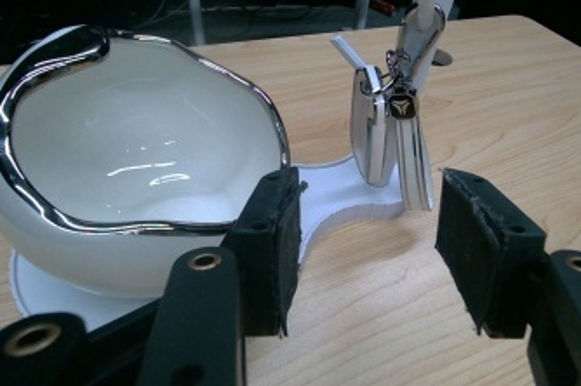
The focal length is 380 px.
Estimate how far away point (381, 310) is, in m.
0.226
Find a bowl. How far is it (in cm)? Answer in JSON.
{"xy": [129, 138], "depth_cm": 21.7}
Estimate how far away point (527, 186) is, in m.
0.319
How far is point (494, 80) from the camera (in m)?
0.444
